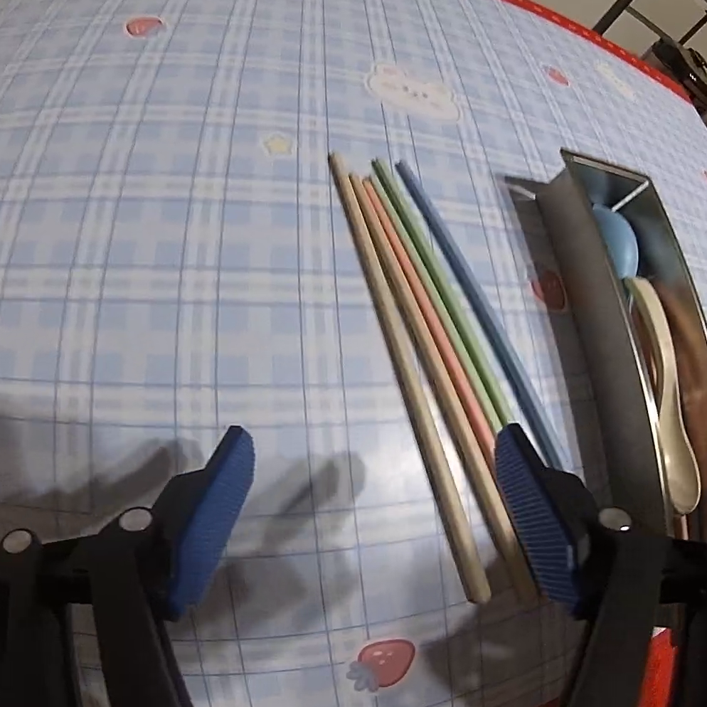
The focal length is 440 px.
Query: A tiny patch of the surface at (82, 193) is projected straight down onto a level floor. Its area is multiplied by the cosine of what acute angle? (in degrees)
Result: 0
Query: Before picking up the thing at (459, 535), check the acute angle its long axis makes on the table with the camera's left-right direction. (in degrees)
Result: 72
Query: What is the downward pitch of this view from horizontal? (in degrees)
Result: 67
